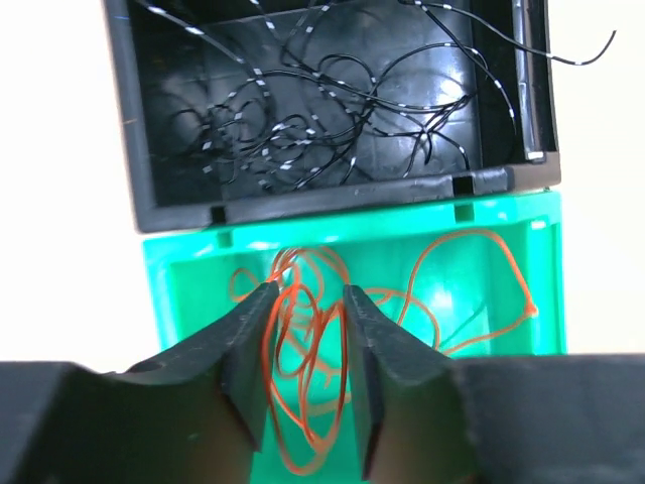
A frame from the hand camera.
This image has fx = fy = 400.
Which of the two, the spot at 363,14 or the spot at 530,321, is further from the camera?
Comparing the spot at 363,14 with the spot at 530,321, the object at greater depth is the spot at 363,14.
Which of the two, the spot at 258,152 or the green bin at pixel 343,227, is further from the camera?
Comparing the spot at 258,152 with the green bin at pixel 343,227, the object at greater depth is the spot at 258,152.
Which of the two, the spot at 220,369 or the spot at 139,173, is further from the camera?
Comparing the spot at 220,369 with the spot at 139,173, the object at greater depth is the spot at 139,173.
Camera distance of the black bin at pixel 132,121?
From the viewpoint of this photo, the black bin at pixel 132,121 is 15.1 centimeters away.
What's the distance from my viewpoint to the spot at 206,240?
In this image, the depth of the spot at 206,240 is roughly 15.4 centimeters.
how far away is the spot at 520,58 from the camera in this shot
The distance from the camera to the spot at 520,58 is 16.5 centimeters.
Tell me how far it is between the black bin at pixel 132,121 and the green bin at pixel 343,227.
The black bin at pixel 132,121 and the green bin at pixel 343,227 sit about 9.1 centimeters from each other.
